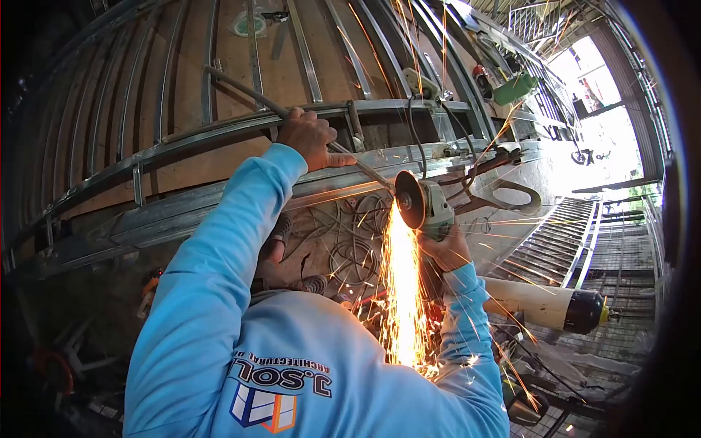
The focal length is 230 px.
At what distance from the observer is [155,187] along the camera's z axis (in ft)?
1.346

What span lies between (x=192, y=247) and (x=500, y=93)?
115.5 cm

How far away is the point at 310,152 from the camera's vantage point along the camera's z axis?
1.175 feet

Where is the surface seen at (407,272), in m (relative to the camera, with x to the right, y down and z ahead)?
(0.161, 0.142, 0.486)

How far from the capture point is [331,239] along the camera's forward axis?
1.254m

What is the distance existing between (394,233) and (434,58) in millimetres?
693

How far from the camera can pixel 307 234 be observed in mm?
1214

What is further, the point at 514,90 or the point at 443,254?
the point at 514,90

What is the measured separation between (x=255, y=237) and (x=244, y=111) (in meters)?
0.346

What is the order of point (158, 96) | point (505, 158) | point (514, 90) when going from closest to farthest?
1. point (158, 96)
2. point (505, 158)
3. point (514, 90)

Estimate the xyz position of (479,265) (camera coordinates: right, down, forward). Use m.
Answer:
(1.131, 0.445, 1.502)

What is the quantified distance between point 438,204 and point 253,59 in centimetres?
48.5

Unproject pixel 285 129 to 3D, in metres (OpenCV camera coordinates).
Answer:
(-0.090, -0.141, 0.367)

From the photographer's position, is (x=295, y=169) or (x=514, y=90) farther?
(x=514, y=90)

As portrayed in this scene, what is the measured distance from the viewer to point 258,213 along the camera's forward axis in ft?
0.967

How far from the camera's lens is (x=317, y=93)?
437mm

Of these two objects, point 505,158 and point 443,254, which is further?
point 505,158

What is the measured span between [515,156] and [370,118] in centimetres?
42.7

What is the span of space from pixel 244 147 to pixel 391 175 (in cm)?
32.5

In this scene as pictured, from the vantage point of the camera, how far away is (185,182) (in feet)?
1.435

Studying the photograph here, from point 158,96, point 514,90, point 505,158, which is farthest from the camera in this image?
point 514,90

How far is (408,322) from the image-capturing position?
0.533 metres

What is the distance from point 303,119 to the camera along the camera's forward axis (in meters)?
0.366
